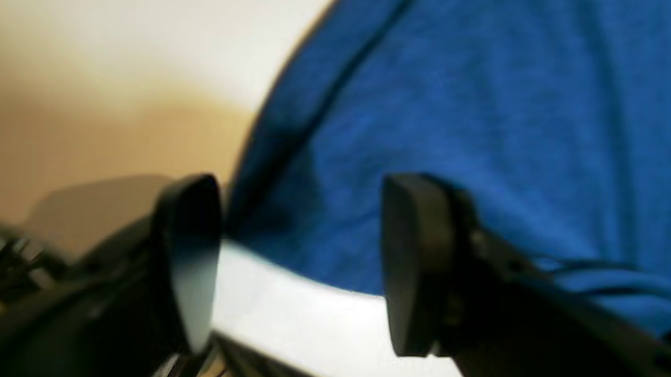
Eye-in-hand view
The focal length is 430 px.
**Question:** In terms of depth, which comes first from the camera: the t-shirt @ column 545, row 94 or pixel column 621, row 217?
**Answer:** the t-shirt @ column 545, row 94

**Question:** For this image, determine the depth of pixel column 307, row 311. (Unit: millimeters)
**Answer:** 149 mm

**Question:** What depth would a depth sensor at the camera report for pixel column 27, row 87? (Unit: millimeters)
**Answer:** 100 mm

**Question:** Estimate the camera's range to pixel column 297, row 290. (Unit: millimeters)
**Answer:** 146 mm

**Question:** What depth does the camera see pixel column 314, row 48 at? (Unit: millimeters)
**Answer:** 133 mm

